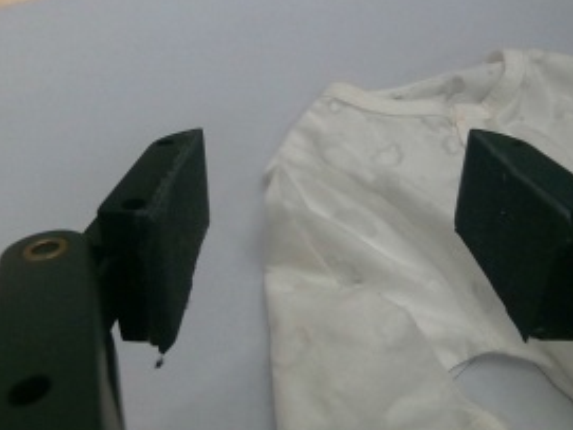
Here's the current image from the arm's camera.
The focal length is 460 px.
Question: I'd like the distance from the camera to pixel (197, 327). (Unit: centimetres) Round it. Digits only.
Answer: 18

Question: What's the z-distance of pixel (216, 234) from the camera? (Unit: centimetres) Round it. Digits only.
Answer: 20

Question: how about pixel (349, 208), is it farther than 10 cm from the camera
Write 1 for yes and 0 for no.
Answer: 1

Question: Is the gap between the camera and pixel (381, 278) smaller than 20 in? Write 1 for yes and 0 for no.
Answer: 1

